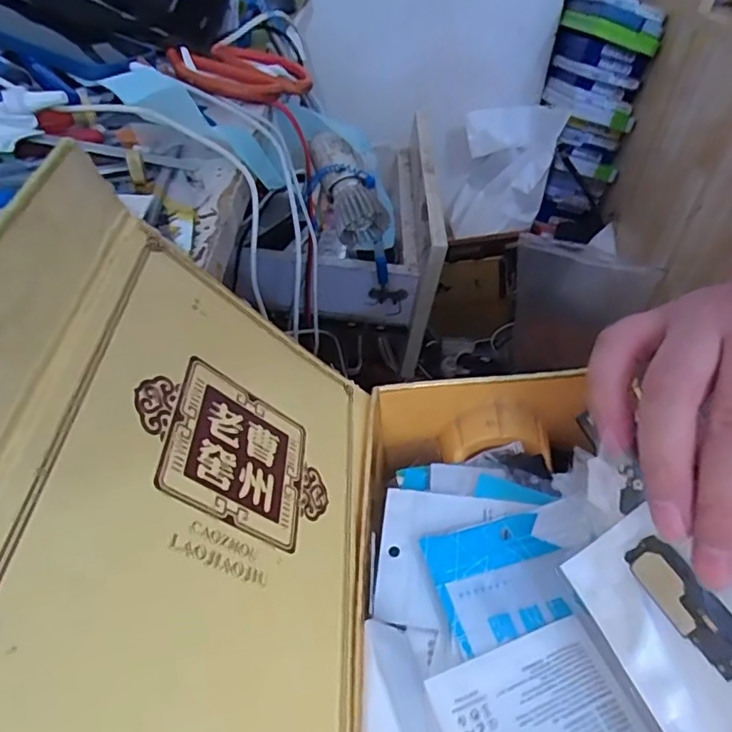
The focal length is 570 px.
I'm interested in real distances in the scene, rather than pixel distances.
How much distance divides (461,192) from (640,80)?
35.3cm

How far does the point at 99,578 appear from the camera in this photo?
165 mm

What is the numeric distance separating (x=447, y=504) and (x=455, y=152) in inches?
35.91

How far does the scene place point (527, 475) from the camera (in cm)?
31.7

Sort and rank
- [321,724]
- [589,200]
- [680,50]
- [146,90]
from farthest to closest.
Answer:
[589,200]
[680,50]
[146,90]
[321,724]

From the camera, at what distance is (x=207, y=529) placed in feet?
0.674

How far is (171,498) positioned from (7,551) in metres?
0.055

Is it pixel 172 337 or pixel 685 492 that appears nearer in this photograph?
pixel 685 492

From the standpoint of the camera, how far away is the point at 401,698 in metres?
0.230

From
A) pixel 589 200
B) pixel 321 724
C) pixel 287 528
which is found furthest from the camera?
pixel 589 200

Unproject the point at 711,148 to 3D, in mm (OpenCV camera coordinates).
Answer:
(407, -256, 670)

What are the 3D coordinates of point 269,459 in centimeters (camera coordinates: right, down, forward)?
(-4.3, 4.1, 24.9)

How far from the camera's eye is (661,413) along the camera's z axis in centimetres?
19.9

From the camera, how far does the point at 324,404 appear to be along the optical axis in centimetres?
30.1

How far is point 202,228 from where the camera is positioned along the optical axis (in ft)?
1.014

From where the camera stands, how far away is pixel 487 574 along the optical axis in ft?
0.890

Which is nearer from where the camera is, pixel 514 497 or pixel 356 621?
pixel 356 621

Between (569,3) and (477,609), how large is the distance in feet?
3.268

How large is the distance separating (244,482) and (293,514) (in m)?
0.028

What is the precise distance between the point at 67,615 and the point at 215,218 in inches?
8.84

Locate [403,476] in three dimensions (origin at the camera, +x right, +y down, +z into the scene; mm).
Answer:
(22, 64, 330)

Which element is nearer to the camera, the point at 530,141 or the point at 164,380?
the point at 164,380

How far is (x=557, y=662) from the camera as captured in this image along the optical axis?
0.803ft
